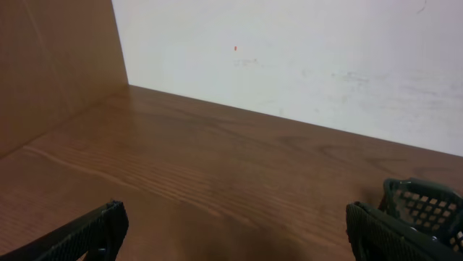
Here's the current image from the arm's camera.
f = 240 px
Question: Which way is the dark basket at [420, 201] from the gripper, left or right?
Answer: right

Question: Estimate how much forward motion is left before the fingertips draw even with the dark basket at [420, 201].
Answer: about 201 millimeters

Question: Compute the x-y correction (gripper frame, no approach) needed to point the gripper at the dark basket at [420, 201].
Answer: right: 286 millimeters; down: 181 millimeters

